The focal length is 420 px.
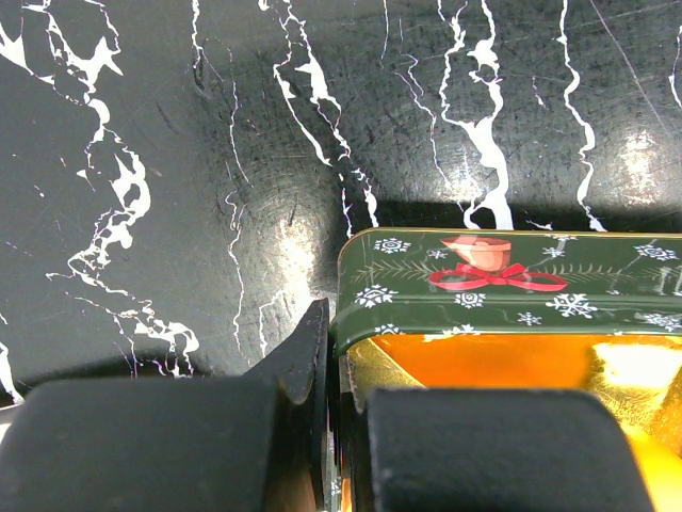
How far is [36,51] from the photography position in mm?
166

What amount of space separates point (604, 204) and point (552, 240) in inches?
2.57

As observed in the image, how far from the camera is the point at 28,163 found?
17.9 cm

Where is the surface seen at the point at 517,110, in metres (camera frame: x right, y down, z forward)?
(0.069, -0.059, 0.163)

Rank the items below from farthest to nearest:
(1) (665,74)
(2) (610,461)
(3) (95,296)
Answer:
(3) (95,296) → (1) (665,74) → (2) (610,461)

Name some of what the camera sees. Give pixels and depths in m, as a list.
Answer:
- tin (501, 282): 0.104 m

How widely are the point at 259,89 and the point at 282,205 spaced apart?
47mm

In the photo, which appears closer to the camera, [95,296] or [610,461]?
[610,461]

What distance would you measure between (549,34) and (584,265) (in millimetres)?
97

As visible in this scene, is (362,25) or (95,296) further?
(95,296)

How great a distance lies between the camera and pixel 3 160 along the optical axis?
17.9cm

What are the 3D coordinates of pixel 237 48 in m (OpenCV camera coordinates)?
(-0.041, -0.083, 0.162)

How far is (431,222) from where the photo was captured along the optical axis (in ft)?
0.580

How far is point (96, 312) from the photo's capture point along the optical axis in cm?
19.7

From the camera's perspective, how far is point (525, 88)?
0.526 feet

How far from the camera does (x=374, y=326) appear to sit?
10.3 centimetres

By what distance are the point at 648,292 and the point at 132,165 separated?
7.42 inches

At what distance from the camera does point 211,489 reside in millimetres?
35
